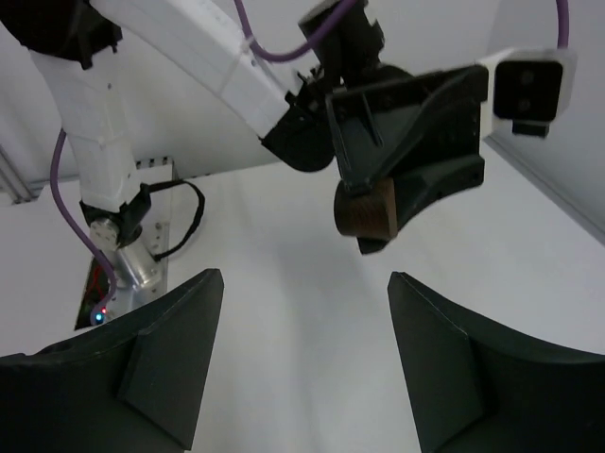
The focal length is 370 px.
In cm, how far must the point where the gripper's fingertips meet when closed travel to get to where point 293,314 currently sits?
39.4

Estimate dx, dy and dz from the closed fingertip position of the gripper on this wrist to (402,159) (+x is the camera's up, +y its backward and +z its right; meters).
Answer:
(0.071, -0.110, 0.067)

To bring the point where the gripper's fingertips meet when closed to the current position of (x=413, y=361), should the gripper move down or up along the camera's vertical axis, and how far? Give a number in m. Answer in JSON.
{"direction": "down", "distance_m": 0.021}

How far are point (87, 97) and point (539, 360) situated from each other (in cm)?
43.3

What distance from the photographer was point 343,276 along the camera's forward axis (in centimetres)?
57.5

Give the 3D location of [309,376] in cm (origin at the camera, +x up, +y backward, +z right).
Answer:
(-18.1, -46.2, 0.0)

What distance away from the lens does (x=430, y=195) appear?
24.4 centimetres

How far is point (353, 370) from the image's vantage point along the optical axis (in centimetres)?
46.5

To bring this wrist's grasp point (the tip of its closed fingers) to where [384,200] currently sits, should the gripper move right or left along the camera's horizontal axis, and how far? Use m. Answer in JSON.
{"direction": "right", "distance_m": 0.041}

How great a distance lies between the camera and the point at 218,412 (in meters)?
0.435

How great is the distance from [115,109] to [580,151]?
2.589 feet

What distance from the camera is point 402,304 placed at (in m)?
0.133

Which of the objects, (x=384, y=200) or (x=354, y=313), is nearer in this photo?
(x=384, y=200)

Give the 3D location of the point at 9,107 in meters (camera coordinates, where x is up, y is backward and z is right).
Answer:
(0.239, -0.708, -0.577)

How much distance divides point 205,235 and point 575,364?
2.130 ft

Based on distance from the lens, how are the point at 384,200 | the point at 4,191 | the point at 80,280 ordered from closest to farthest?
the point at 384,200
the point at 80,280
the point at 4,191

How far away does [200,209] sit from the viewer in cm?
62.9

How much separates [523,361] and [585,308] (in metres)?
0.575

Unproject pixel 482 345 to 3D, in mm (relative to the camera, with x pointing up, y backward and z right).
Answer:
(-24, -77, 36)

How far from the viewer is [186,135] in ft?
2.789

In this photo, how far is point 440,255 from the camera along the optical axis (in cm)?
59.6

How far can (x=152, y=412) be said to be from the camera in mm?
87

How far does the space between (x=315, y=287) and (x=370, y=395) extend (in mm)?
177

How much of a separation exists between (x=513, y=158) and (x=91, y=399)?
0.937 m

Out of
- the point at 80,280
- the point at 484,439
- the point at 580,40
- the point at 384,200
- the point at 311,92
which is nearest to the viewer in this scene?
the point at 484,439
